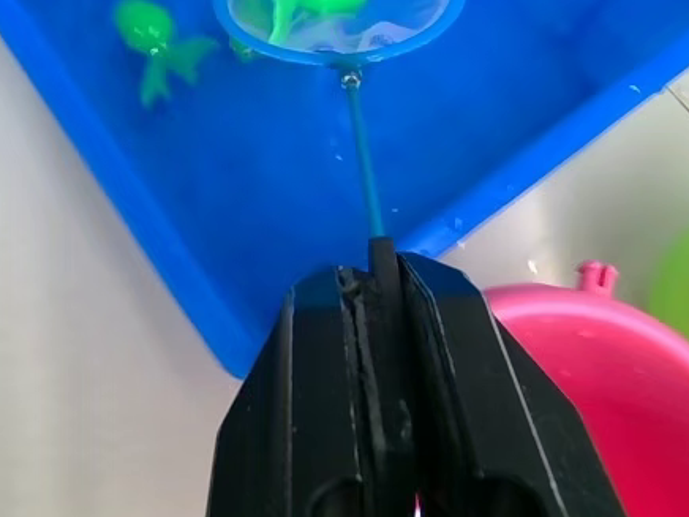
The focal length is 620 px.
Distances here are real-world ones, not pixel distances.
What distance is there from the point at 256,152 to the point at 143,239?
0.265 feet

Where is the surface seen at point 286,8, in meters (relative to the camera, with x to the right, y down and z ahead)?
(-0.019, -0.082, 0.199)

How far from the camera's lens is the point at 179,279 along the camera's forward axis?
6.03 inches

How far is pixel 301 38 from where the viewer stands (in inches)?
7.41

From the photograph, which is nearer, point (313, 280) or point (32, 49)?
point (313, 280)

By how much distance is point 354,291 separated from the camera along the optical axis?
80mm

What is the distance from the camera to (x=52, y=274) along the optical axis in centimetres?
21.8

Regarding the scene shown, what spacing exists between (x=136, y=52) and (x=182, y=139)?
1.52 inches

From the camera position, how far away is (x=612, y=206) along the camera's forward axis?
250 mm

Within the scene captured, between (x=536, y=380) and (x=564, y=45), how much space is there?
0.224m

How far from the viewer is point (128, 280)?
0.218 metres

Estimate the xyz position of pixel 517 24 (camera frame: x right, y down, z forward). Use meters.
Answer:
(0.071, -0.097, 0.253)

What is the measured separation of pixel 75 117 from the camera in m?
0.163

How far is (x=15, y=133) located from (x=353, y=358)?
209mm

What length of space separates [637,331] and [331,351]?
120 millimetres

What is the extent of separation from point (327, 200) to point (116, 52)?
99mm

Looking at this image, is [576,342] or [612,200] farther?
[612,200]

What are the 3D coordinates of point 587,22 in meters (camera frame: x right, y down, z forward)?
(0.096, -0.093, 0.242)

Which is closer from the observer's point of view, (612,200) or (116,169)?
(116,169)

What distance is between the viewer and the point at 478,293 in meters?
0.075

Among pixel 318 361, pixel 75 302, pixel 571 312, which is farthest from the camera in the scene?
pixel 75 302

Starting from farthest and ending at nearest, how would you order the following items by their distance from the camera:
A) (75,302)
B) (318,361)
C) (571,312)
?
(75,302), (571,312), (318,361)

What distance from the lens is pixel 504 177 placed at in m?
0.176
